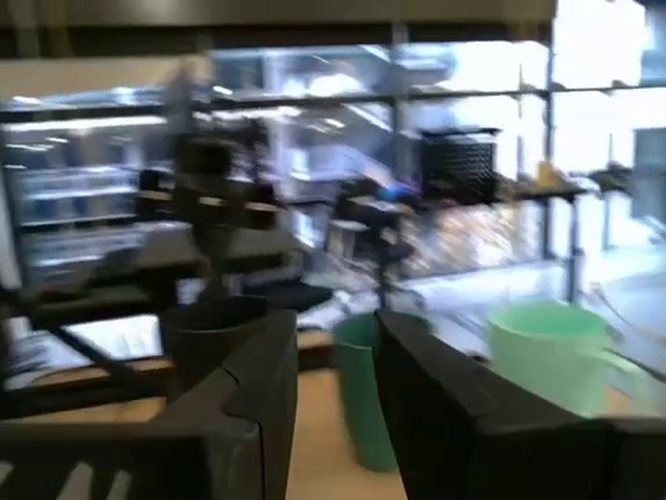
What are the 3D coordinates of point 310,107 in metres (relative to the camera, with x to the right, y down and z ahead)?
(-0.198, -1.198, 3.793)

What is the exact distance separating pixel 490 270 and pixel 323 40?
2.46 metres

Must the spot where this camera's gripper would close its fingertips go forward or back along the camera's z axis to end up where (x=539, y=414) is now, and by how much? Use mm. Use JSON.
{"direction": "back", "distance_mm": 47}

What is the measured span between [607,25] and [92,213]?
15.316ft

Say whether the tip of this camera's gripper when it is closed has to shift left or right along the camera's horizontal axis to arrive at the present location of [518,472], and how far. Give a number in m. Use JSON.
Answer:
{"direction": "right", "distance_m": 0.018}

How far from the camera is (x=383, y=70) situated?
3835mm

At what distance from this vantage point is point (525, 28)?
4031mm

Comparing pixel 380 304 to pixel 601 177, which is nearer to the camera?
pixel 380 304

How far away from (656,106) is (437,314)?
289.0 centimetres

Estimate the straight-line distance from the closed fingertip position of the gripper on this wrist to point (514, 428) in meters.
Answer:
0.06

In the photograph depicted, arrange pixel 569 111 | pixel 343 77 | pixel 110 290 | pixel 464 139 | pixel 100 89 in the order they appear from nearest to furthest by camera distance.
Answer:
1. pixel 110 290
2. pixel 464 139
3. pixel 100 89
4. pixel 343 77
5. pixel 569 111

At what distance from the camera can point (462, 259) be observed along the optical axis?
13.461 feet

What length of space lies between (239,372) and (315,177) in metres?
3.89

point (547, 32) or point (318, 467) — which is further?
point (547, 32)

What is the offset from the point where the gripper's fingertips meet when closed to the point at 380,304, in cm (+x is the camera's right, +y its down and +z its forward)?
(35.2, 39.5, 332.7)

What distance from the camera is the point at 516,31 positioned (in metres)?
4.02

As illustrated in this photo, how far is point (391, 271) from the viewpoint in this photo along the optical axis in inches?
143.76

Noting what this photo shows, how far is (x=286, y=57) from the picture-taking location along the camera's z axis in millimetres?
3635

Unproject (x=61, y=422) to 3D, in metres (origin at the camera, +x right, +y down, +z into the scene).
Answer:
(-0.421, 0.269, 0.663)

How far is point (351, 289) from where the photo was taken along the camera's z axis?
3893 millimetres

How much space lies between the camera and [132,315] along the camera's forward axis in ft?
3.84

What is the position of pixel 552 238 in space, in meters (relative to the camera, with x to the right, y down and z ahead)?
(1.964, -0.105, 4.189)

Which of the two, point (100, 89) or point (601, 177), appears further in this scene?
point (601, 177)

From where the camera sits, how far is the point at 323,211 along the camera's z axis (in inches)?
154.60

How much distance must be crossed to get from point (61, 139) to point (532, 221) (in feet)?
13.07

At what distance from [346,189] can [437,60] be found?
1.38 meters

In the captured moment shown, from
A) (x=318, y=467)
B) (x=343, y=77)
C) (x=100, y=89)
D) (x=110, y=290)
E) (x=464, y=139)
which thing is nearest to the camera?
(x=318, y=467)
